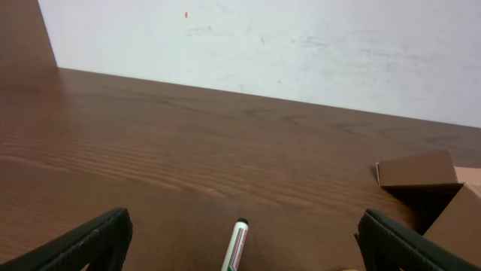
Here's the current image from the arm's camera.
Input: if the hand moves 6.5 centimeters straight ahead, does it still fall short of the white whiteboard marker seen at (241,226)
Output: yes
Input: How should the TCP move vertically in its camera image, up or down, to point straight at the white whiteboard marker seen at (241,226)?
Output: down
